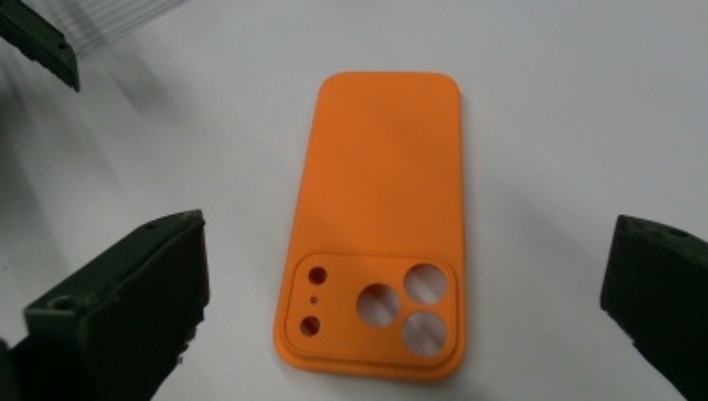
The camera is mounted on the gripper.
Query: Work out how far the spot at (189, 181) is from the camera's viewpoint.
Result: Somewhere near 8.5 in.
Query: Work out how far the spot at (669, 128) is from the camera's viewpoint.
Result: Somewhere near 7.7 in.
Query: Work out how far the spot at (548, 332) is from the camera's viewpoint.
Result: Somewhere near 6.2 in.
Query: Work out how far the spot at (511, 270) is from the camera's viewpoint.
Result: Somewhere near 6.8 in.
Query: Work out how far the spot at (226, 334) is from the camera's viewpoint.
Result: Somewhere near 6.9 in.
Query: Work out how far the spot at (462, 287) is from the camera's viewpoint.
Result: Somewhere near 6.3 in.
